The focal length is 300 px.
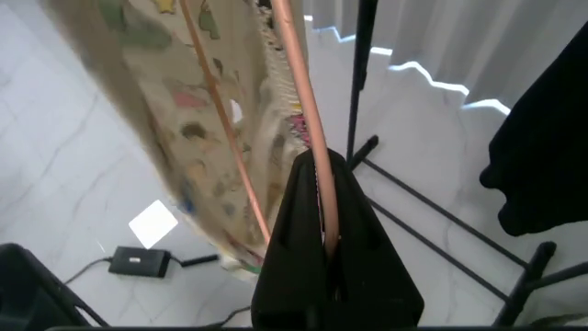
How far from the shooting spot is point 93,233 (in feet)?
3.905

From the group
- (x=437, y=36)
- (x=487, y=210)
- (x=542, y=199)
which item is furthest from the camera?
(x=437, y=36)

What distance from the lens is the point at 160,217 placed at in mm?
1196

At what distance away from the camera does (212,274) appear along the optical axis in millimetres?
1074

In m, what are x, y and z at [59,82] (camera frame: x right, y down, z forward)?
(-1.305, -0.469, 1.637)

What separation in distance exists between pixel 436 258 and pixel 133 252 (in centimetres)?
111.1

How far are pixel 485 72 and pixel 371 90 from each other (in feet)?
1.586

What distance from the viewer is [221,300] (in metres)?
1.031

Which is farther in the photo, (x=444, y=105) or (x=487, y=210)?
(x=444, y=105)

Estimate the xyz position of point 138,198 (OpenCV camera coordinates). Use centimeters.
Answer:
(-65.0, 13.7, 124.7)

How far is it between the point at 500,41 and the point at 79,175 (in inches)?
73.20

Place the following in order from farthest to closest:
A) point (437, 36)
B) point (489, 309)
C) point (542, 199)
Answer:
point (437, 36), point (489, 309), point (542, 199)

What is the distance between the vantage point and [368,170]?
4.088 ft

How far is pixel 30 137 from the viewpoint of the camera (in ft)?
4.818

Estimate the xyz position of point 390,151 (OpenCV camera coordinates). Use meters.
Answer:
(0.425, -0.063, 1.282)

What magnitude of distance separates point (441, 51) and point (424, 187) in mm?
650

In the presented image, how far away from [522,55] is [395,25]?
21.28 inches

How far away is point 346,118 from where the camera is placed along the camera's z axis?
4.561 ft

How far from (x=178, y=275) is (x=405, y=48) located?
142.7cm

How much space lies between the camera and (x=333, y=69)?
5.092 feet

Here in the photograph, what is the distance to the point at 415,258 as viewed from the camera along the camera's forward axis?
1.043 m

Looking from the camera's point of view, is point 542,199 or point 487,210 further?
point 487,210

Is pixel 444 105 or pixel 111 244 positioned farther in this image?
pixel 444 105
